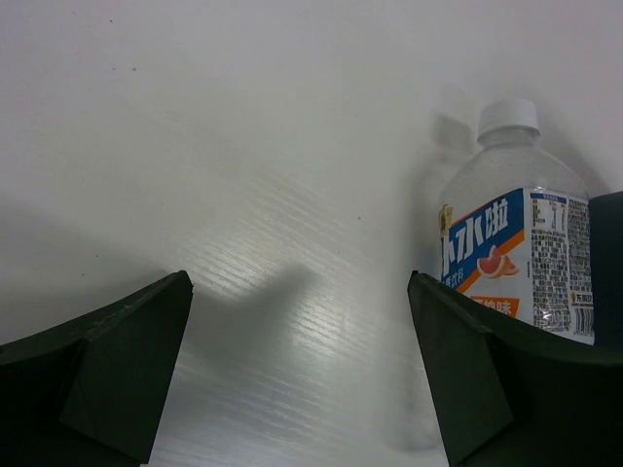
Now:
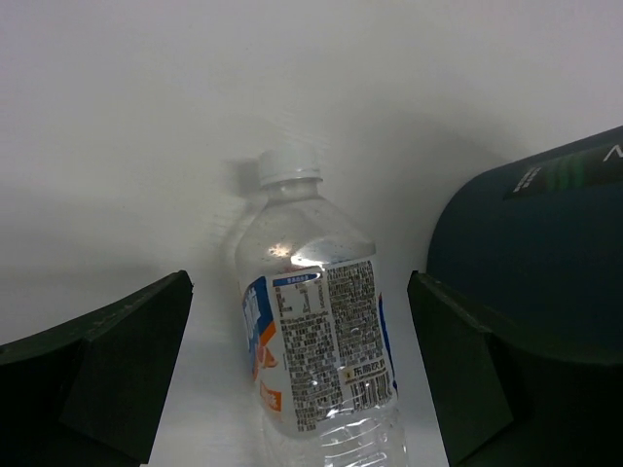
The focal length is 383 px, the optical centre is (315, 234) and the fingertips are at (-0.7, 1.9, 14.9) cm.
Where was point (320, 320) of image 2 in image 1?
[561, 240]
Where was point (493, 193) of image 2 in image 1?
out of view
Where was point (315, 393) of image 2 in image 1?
[553, 304]
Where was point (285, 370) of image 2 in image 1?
[528, 277]
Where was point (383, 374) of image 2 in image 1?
[593, 309]
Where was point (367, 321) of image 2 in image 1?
[587, 256]
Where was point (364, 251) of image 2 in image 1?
[585, 195]
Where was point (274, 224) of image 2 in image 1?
[509, 157]
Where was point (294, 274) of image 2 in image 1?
[548, 192]
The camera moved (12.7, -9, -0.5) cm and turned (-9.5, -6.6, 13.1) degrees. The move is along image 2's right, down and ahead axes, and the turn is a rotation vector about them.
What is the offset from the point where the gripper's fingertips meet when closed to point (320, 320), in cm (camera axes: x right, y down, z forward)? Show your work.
Same point in image 1: (561, 240)
Lens distortion: small
With the camera's turn undone = (561, 240) rotated by (9.5, 6.6, -13.1) degrees = (622, 106)
Shift in x = 622 - 320 = 302 px
Pixels from centre = 622 - 315 = 307 px
Depth = (focal length * move right - pixels from centre * move ahead) / shift = (383 * 12.7 - 307 * (-0.5)) / 302 = (4864.1 - (-153.5)) / 302 = 5017.6 / 302 = 16.6 cm
Right of the camera = (x - centre x) * depth / focal length = (320 - 315) * 16.6 / 383 = 0.2 cm
Down from the camera = (y - centre y) * depth / focal length = (320 - 234) * 16.6 / 383 = 3.7 cm
Offset = (right, down, depth) - fingertips = (0.2, 3.7, 16.6) - (-0.7, 1.9, 14.9) = (0.9, 1.8, 1.7) cm
Would closing now pinch that exact spot? no
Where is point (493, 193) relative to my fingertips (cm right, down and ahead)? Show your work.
Same point in image 1: out of view, so can't triangulate
Depth by eye: about 21.9 cm
Right of the camera = (x - centre x) * depth / focal length = (493 - 315) * 21.9 / 383 = 10.2 cm
Down from the camera = (y - centre y) * depth / focal length = (193 - 234) * 21.9 / 383 = -2.3 cm
Offset = (right, down, depth) - fingertips = (10.2, -2.3, 21.9) - (-0.7, 1.9, 14.9) = (10.9, -4.2, 7.0) cm
Would closing now pinch that exact spot? no
